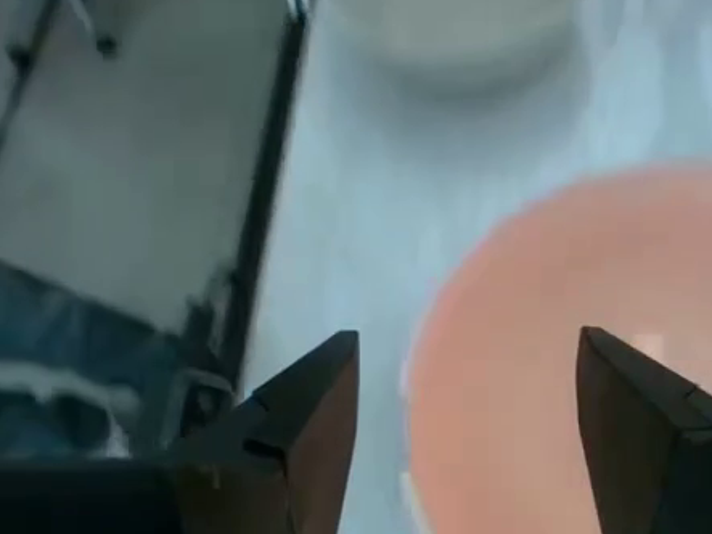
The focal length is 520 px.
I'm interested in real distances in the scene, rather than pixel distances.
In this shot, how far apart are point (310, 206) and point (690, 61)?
0.271 meters

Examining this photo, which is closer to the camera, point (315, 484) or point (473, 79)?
point (315, 484)

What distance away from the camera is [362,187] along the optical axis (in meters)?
0.366

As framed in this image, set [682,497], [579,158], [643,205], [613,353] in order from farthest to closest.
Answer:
[579,158] → [643,205] → [613,353] → [682,497]

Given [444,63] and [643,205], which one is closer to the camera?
[643,205]

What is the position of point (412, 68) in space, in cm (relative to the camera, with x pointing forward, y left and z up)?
(37.7, -4.2, 14.5)

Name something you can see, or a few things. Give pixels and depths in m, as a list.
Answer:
- cream bowl [458,13]: 0.398 m

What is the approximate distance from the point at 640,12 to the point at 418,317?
267mm

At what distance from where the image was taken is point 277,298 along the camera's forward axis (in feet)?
1.158

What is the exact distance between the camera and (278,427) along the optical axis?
0.227 ft

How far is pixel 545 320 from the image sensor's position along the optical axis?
21.6cm

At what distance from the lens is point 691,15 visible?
1.106ft

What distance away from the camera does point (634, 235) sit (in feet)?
0.681

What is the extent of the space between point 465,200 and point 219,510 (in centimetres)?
31.3

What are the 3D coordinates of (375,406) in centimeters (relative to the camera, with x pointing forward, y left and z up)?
(30.4, -1.2, -8.1)

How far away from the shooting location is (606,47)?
349 mm

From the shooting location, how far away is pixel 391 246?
0.343 m

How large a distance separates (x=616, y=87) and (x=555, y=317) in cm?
20.5
